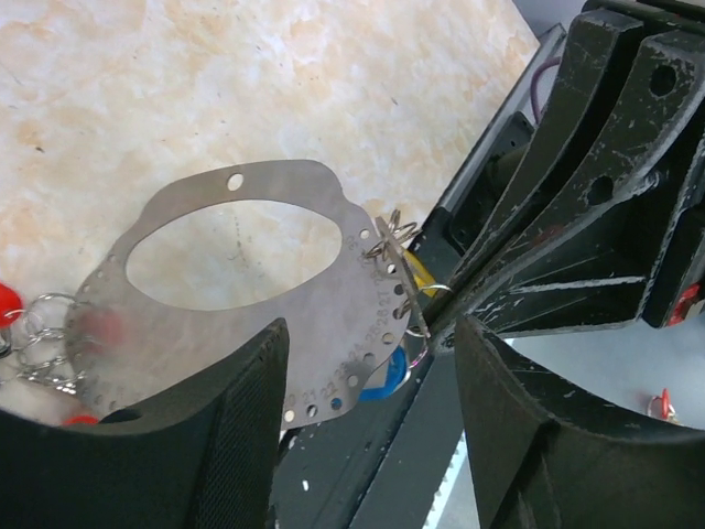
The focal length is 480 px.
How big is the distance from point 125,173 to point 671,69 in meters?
0.26

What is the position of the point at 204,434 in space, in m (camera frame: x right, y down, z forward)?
(-0.022, 0.026, 0.072)

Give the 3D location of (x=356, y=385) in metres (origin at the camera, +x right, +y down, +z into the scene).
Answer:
(0.002, 0.043, 0.169)

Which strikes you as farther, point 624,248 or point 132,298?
point 132,298

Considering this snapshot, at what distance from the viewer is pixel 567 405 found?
0.08m

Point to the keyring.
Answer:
(230, 331)

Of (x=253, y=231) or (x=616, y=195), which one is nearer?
(x=616, y=195)

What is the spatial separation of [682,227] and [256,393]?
137 millimetres

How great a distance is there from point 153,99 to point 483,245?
0.22m

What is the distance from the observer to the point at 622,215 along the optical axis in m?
0.16

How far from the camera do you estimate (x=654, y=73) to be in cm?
12.3

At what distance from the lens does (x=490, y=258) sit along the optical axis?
6.48 inches

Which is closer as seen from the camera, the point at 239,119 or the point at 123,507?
the point at 123,507

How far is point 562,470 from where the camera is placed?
0.208 ft

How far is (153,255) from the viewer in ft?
0.87

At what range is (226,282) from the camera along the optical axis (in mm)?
286

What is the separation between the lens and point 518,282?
163 mm

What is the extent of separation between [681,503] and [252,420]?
0.08 metres
